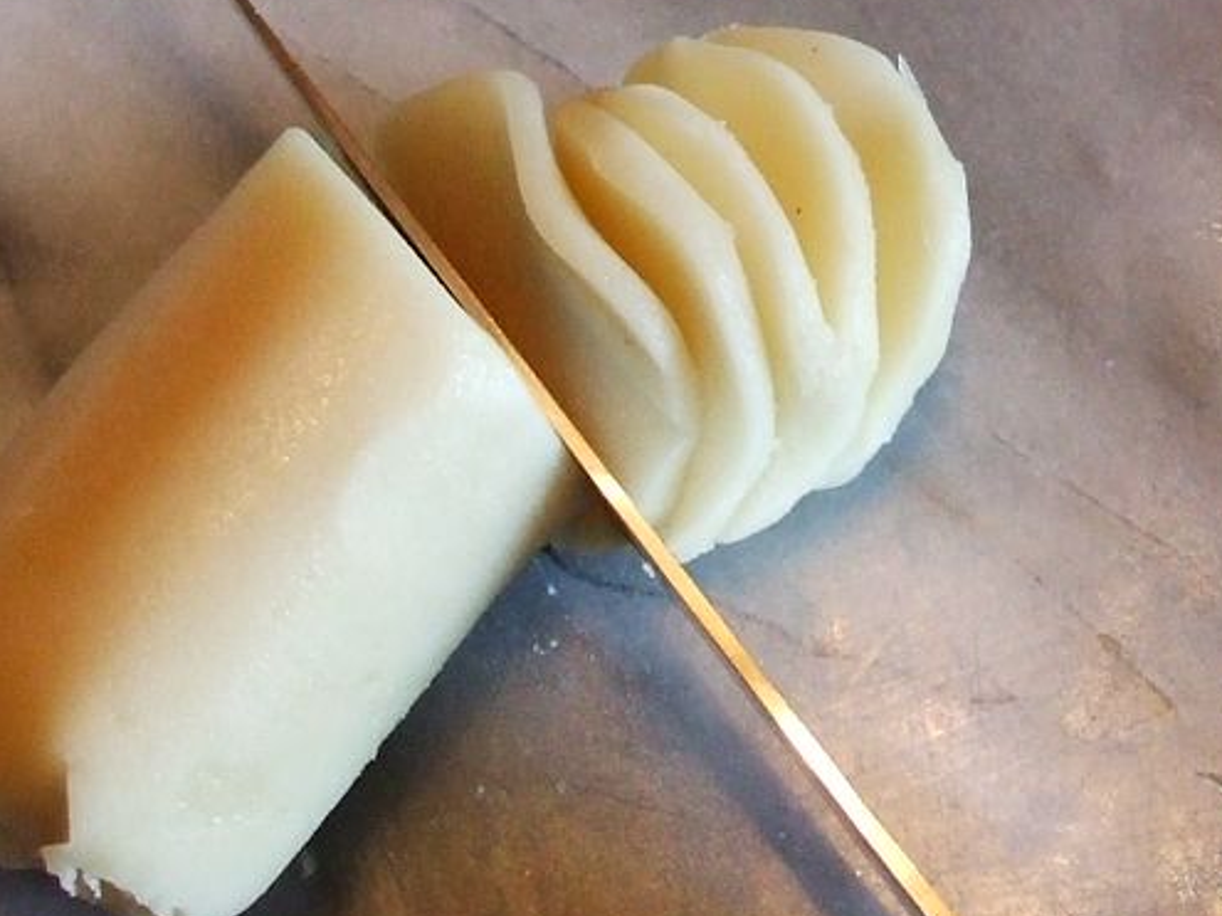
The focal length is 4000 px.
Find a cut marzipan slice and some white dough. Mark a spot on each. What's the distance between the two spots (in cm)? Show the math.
Cut marzipan slice: pixel (818, 235), depth ≈ 44.7 cm
White dough: pixel (220, 559), depth ≈ 42.1 cm
Offset in the image plane ≈ 7.0 cm
Depth offset = 44.7 − 42.1 = 2.6 cm
Straight-line distance = √(offset in the image plane² + depth offset²) = √(7.0² + 2.6²) = 7.5 cm
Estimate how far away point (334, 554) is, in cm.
42.5
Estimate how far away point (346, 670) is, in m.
0.430
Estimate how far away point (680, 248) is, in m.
0.431
